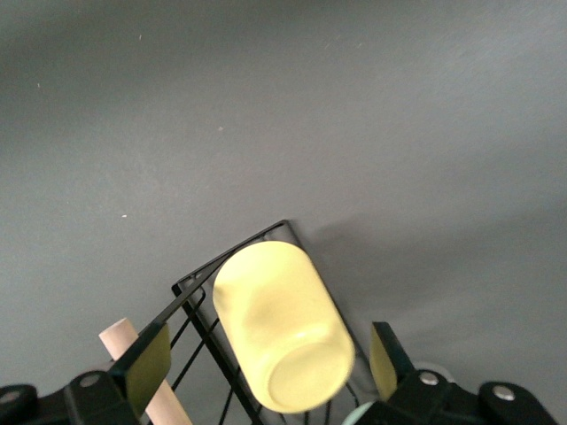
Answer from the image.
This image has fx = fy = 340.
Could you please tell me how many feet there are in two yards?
There are six feet in two yards.
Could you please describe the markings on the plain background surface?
The surface is mostly plain, with a few tiny pale specks scattered across it.
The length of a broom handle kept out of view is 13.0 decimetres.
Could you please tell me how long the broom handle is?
The broom handle is 13.0 decimetres long.
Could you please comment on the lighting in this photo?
Dim and uneven, with soft shadows.
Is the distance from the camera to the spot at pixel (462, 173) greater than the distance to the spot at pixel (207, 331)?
no
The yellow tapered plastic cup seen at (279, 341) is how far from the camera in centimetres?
17.5 centimeters
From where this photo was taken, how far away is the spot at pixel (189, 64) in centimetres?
30.8 centimeters
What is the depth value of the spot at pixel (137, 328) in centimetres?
35.2 centimeters
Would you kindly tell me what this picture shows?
A yellow cup lies on its side on a black wire rack between two dark gripper fingers, with a pale wooden-looking rod nearby and a grey surface behind.
